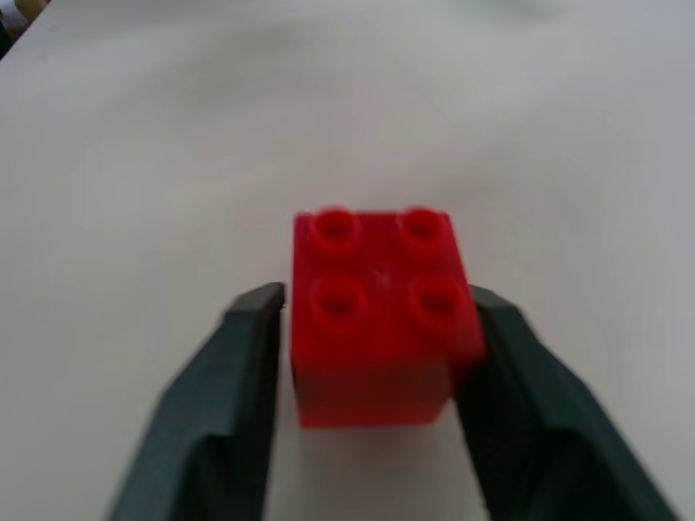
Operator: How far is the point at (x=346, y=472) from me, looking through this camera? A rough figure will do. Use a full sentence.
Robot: The camera sees the point at (x=346, y=472) at a depth of 82 mm.
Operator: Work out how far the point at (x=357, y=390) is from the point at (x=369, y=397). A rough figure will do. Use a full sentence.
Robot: A straight line from the point at (x=357, y=390) to the point at (x=369, y=397) would be 4 mm long.
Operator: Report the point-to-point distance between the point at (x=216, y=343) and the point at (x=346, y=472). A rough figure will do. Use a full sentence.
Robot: A straight line from the point at (x=216, y=343) to the point at (x=346, y=472) would be 37 mm long.
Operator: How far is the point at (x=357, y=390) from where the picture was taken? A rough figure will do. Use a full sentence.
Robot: The distance from the camera to the point at (x=357, y=390) comes out to 75 mm.
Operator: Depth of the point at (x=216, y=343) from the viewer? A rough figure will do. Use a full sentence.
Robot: The distance between the lens and the point at (x=216, y=343) is 70 mm.
